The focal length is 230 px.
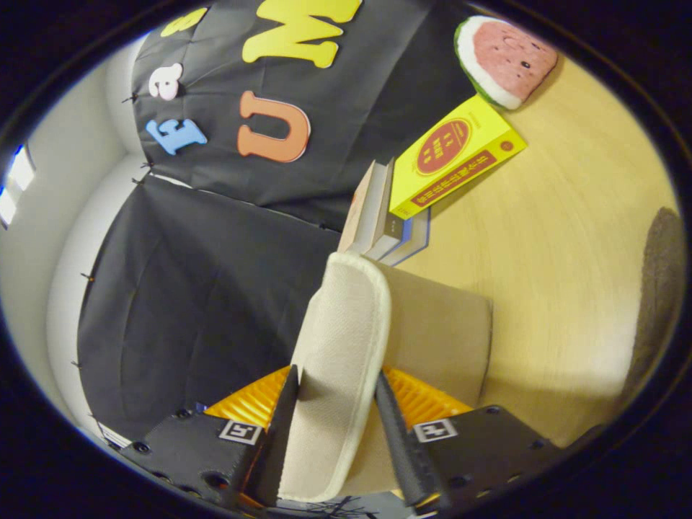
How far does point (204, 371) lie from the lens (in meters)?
0.779

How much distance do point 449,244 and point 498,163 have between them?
0.564 feet

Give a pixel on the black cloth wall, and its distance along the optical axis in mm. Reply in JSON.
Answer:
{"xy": [198, 303], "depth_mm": 899}

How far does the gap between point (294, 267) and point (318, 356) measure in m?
0.925

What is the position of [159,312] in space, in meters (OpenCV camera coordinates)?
(-0.893, 0.287, 0.815)

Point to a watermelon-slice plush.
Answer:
(502, 59)

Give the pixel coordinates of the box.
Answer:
[444, 339]

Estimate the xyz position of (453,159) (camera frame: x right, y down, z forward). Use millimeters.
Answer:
(161, -172, 291)

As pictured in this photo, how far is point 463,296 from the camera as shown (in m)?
0.185

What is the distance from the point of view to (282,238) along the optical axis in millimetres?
1045

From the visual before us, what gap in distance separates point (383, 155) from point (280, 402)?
2.572 ft

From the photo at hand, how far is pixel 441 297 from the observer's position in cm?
16.6

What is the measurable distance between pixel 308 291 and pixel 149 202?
1.209 metres

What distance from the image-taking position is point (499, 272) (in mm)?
223

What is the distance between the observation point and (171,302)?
2.824ft

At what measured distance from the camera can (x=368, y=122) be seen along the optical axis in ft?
1.927

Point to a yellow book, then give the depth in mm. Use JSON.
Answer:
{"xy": [455, 155], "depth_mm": 289}

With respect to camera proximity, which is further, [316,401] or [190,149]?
[190,149]

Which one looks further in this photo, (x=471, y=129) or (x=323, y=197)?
(x=323, y=197)

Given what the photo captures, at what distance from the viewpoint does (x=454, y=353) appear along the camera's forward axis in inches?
6.07

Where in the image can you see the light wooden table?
[559, 237]

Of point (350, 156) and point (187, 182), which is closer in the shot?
point (350, 156)
